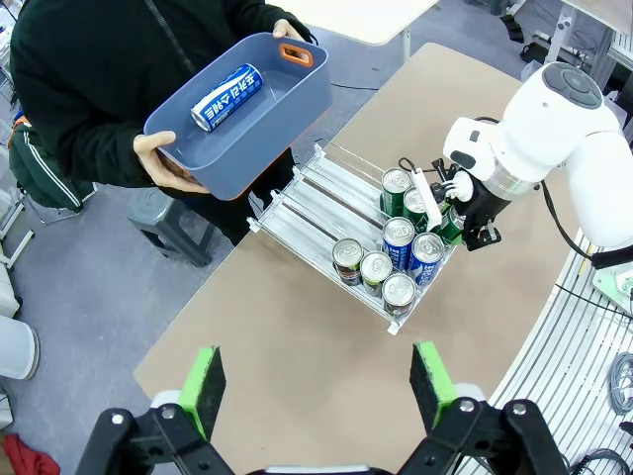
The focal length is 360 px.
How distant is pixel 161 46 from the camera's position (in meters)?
0.524

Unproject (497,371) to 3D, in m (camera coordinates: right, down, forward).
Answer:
(0.332, 0.242, 0.567)

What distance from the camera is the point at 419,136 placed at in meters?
0.782

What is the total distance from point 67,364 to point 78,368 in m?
0.103

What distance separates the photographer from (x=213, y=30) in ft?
1.887

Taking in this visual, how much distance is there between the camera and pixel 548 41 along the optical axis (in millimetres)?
2019

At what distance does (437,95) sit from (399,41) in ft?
5.776

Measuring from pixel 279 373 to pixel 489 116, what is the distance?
76.2cm

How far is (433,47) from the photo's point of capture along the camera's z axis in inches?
35.48

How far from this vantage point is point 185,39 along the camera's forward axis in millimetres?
550

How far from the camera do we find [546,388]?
63.8 centimetres

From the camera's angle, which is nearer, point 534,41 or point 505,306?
point 505,306

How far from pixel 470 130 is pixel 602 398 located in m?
0.736

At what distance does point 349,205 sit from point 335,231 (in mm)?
64

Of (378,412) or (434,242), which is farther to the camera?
(378,412)

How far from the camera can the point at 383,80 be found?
2.067m

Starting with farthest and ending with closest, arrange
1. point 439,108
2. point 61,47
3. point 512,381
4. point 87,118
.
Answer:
point 439,108, point 512,381, point 87,118, point 61,47

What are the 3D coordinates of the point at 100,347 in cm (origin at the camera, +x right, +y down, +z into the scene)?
(-121.3, 60.0, 166.5)

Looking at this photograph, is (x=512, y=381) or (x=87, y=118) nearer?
(x=87, y=118)

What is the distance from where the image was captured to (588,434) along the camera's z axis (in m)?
0.566

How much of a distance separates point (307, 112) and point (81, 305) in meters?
1.973

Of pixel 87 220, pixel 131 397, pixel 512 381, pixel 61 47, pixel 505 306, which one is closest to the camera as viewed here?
pixel 61 47

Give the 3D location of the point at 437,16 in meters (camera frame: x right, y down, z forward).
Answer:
(0.934, -1.744, 2.280)
